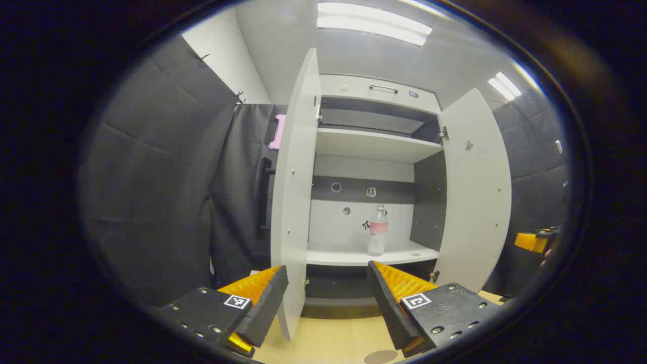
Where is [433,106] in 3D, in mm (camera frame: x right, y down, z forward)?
(504, -402, 528)

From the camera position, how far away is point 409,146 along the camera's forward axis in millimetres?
568

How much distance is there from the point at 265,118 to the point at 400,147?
91.6cm

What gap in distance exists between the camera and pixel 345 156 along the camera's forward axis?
782mm

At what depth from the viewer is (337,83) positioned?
56.7 centimetres

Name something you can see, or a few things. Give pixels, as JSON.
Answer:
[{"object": "clear bottle", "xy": [378, 230]}, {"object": "wooden table", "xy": [328, 338]}, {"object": "round brown coaster", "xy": [380, 357]}]

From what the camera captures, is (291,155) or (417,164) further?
(417,164)

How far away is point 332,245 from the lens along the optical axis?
2.255 ft

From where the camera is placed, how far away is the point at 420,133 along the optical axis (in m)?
0.685

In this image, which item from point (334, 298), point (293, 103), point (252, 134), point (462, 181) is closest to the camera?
point (293, 103)

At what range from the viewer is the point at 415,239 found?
2.240ft

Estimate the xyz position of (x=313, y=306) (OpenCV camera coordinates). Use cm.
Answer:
(-4.0, 57.4, 48.8)

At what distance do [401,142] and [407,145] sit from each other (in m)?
0.042

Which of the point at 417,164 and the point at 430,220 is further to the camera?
the point at 417,164

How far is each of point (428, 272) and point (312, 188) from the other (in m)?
0.709

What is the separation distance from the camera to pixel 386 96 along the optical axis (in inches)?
21.52

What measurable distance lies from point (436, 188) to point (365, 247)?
16.96 inches

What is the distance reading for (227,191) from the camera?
951 mm
